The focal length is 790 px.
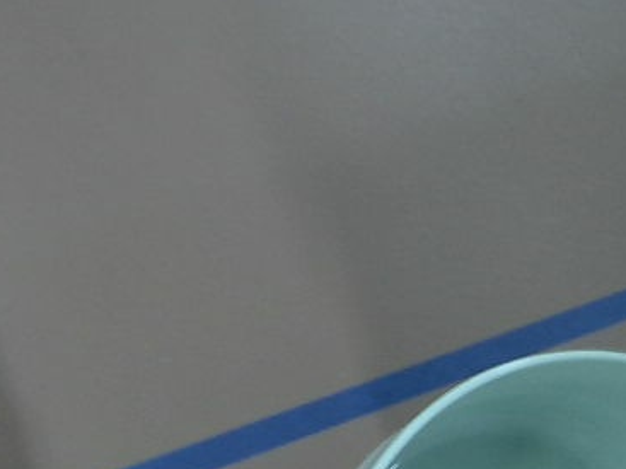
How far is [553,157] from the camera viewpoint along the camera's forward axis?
0.303 m

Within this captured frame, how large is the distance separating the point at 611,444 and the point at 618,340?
0.078 m

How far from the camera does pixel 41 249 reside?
26.4 cm

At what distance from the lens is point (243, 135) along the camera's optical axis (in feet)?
0.934

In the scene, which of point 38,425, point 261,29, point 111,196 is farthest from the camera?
point 261,29

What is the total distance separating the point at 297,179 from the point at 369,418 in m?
0.087

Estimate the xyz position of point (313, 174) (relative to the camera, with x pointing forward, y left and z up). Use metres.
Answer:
(0.286, 0.000, 0.021)

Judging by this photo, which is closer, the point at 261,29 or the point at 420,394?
the point at 420,394

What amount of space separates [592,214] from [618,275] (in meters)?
0.024

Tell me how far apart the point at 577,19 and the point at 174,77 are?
6.26 inches

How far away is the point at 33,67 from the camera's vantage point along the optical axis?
10.92 inches

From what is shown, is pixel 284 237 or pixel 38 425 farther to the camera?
pixel 284 237

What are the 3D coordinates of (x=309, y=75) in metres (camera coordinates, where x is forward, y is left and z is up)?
(0.294, 0.001, 0.059)

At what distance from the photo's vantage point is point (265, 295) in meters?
0.273

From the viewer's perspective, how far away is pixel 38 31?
11.05 inches

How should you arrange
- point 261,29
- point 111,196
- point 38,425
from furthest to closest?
point 261,29, point 111,196, point 38,425

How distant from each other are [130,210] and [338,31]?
0.340 feet

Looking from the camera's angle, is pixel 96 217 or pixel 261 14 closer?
pixel 96 217

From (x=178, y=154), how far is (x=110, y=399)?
0.088 m

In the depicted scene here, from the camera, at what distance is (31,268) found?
0.262 metres

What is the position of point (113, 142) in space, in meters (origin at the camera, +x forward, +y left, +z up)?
(0.276, 0.071, 0.033)

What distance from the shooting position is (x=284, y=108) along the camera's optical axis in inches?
11.41

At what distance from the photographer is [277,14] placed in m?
0.298
